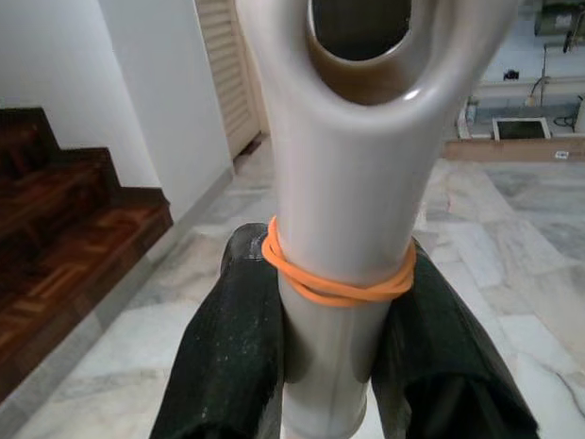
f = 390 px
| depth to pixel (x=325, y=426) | 0.087 m |
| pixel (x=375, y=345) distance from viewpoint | 0.071 m |
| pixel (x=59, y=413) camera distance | 0.932 m |
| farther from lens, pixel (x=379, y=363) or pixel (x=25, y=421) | pixel (x=25, y=421) |
